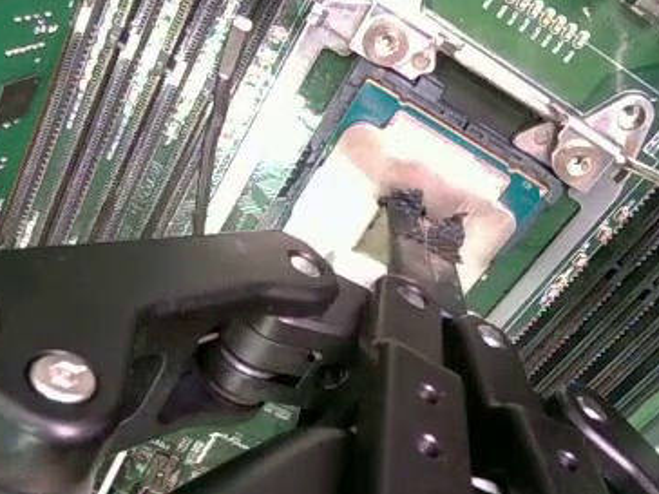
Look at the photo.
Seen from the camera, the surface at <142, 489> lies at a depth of 21 cm.
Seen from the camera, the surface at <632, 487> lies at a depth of 10 cm.
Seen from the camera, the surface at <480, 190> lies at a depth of 15 cm.
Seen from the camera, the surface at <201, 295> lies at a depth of 9 cm.
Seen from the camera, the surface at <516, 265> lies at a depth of 17 cm.
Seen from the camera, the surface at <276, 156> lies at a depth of 16 cm.
